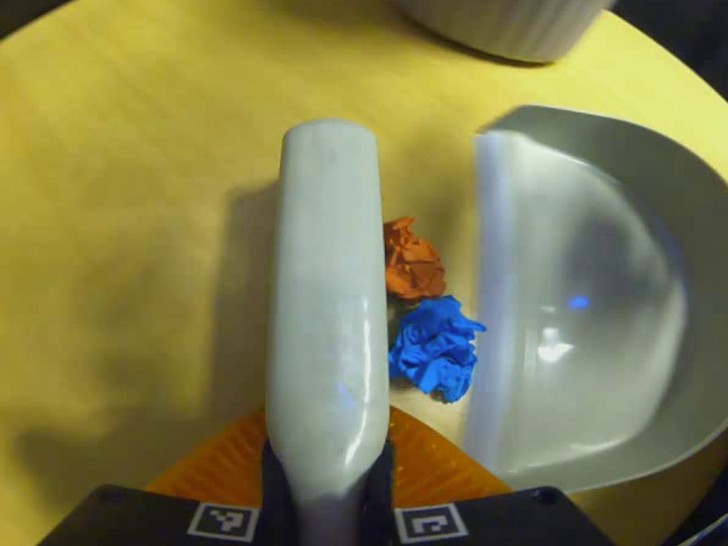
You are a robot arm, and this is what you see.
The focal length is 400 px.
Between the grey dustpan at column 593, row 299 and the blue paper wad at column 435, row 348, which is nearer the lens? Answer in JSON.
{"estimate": "blue paper wad"}
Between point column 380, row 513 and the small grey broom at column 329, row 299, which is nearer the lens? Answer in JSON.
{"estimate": "point column 380, row 513"}
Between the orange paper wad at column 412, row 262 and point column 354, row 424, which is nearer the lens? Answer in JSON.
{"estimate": "point column 354, row 424"}
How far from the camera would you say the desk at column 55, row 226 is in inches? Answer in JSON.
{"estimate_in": 5.4}
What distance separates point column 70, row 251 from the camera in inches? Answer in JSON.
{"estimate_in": 5.4}
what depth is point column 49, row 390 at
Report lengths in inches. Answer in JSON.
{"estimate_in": 4.6}
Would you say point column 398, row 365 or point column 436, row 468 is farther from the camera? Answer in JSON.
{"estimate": "point column 398, row 365"}
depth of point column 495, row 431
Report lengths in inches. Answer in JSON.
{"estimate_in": 6.0}
